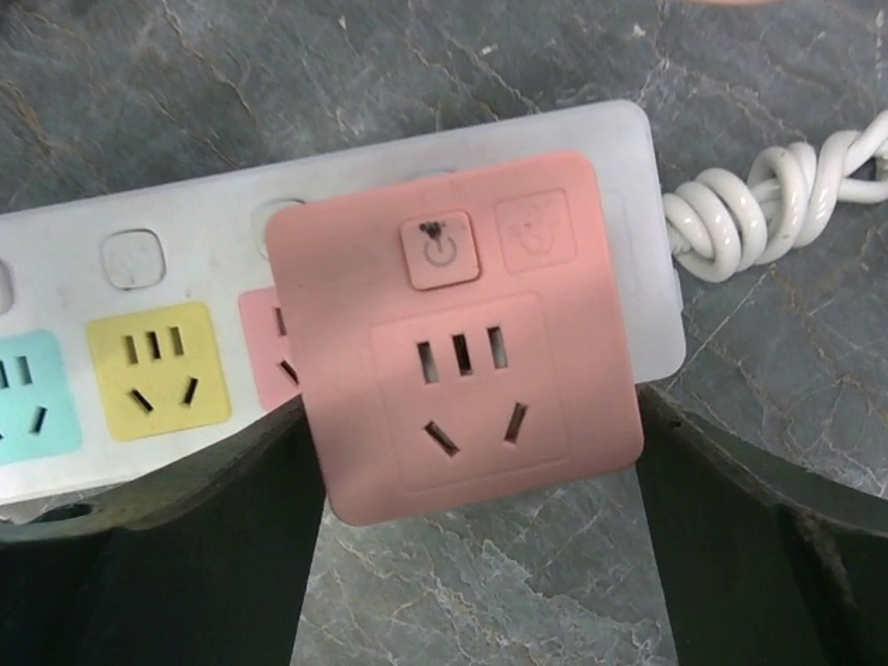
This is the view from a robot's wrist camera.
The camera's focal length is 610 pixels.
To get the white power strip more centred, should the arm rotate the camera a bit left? Yes
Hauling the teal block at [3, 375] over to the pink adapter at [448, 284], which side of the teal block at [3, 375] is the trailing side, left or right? Left
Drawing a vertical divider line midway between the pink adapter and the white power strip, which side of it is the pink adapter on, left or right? Right
